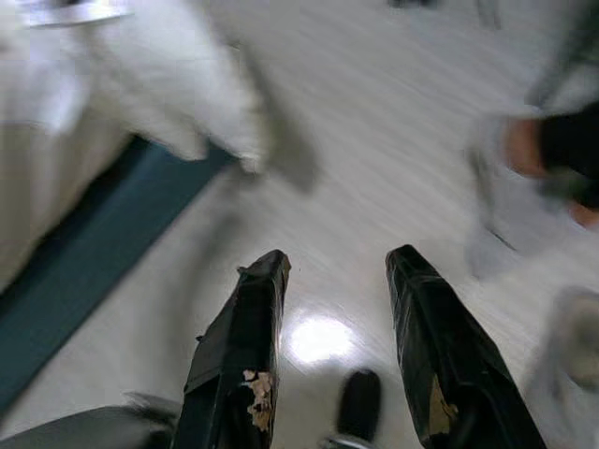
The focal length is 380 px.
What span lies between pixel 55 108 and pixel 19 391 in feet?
2.47

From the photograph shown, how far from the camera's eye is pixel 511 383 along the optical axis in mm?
65

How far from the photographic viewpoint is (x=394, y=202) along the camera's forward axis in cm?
72.5

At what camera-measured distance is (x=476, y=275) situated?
64.9 cm

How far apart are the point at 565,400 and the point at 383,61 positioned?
2.286 feet

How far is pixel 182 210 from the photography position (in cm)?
81.2

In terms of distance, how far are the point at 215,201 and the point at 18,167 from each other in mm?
410

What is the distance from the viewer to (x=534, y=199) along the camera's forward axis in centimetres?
61.6

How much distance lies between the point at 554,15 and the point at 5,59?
100.1 centimetres

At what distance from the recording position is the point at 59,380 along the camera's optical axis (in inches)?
31.71

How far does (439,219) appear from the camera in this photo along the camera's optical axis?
69.4cm

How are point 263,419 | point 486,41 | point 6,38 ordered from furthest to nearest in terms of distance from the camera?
point 486,41
point 6,38
point 263,419

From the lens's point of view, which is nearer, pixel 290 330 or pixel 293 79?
pixel 290 330

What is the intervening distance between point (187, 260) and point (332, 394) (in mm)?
391

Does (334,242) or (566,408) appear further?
(334,242)

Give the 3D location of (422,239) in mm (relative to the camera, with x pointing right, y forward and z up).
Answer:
(219, 684, -37)

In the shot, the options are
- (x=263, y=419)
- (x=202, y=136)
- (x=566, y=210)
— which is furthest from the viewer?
(x=566, y=210)

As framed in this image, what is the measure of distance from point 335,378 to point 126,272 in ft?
1.62

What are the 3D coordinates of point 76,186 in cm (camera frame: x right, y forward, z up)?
(-29.8, 49.8, 4.4)

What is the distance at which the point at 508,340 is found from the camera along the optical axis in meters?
0.62

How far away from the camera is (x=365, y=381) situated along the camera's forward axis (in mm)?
617

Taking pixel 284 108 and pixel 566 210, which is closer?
pixel 566 210

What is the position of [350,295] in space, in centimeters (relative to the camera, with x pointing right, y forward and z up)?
(8.8, 67.7, -13.5)
